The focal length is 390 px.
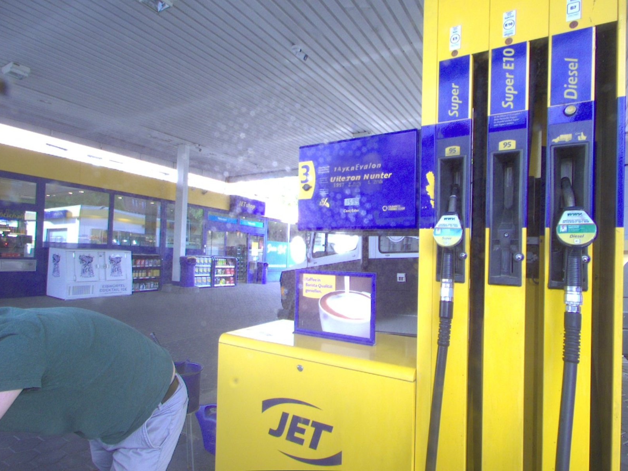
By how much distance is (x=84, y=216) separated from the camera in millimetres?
14730

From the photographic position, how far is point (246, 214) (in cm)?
1634

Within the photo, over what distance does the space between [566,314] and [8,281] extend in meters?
10.9

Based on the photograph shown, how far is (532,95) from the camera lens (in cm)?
130

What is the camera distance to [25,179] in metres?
9.03

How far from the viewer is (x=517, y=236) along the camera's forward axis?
1202mm

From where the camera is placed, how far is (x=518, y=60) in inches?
43.5

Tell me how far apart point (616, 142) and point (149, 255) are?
487 inches

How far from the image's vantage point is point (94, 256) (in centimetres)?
965

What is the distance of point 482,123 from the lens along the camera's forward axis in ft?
3.73

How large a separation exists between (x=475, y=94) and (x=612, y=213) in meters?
0.56

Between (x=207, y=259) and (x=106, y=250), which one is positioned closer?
(x=106, y=250)

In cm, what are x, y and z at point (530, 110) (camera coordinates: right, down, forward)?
(63, -35, 117)

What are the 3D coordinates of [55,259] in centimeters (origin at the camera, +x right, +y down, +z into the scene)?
(-649, 57, 929)

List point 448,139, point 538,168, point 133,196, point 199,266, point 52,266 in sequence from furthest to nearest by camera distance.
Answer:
point 199,266
point 133,196
point 52,266
point 538,168
point 448,139

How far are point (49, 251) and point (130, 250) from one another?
2.33m

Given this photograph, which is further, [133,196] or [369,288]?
[133,196]

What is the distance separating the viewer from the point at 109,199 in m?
12.9

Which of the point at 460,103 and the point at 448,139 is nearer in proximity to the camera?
the point at 448,139

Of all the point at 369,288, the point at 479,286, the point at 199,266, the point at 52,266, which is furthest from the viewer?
the point at 199,266

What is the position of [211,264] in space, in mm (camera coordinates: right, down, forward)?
(-3740, 1018, 13841)

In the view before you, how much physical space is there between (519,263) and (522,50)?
1.94 feet

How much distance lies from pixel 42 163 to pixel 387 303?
29.8 feet
